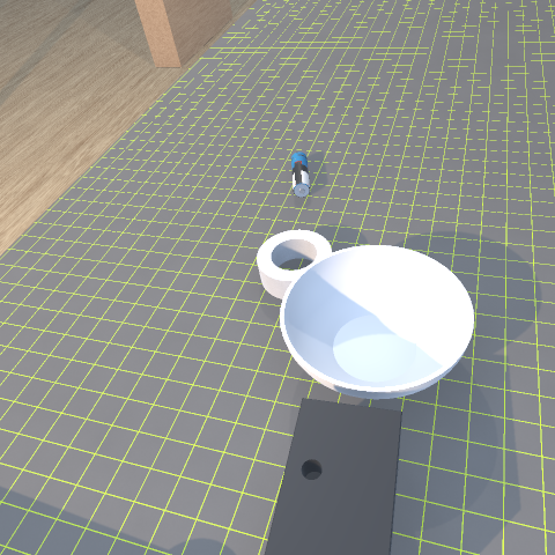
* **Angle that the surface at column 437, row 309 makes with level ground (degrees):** 50
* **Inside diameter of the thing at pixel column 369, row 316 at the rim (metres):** 0.100
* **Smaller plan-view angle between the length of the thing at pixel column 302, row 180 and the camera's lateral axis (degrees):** 89
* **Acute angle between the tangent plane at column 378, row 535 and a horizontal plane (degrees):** 0
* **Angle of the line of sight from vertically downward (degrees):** 46
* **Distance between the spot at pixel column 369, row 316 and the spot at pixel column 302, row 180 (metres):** 0.149
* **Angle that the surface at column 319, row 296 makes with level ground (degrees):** 52
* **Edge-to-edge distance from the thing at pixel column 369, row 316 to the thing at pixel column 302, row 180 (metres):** 0.117
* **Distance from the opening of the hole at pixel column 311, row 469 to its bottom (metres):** 0.012
